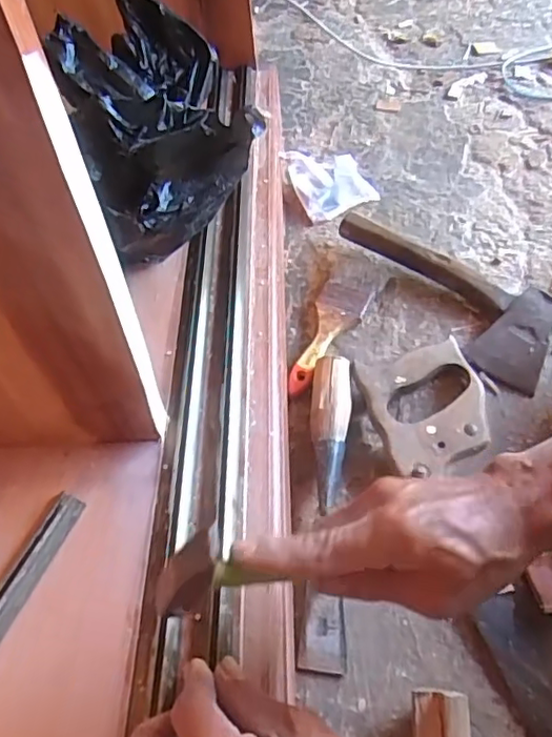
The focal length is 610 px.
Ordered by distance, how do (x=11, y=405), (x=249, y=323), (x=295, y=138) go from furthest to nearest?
(x=295, y=138) → (x=249, y=323) → (x=11, y=405)

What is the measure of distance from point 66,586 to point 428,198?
2.156 feet

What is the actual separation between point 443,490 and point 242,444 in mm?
170

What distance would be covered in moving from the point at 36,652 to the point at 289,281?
48.8 centimetres

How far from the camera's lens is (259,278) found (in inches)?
23.45

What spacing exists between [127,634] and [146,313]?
0.274 meters

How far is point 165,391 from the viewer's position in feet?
1.697

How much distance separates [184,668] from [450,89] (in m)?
0.958

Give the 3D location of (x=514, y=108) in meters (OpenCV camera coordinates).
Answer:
(0.383, -0.419, 0.950)

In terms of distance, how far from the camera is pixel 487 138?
0.905m

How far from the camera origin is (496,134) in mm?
910

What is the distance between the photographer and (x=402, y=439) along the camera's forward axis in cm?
59.5

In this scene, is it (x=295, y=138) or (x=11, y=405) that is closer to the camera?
(x=11, y=405)

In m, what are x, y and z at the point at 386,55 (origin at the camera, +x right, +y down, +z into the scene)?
(0.206, -0.586, 1.084)

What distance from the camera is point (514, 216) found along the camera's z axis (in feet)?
2.653

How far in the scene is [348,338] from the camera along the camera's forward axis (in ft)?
2.287

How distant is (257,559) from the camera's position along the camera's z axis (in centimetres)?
33.7

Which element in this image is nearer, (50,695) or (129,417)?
(50,695)

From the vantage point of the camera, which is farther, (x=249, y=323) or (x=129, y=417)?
(x=249, y=323)

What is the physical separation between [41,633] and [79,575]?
3.9 centimetres

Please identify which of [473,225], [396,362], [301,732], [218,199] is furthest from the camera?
[473,225]

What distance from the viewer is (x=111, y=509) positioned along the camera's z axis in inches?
17.83

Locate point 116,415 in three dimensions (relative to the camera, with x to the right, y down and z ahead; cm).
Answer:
(-11.8, 3.3, 45.6)
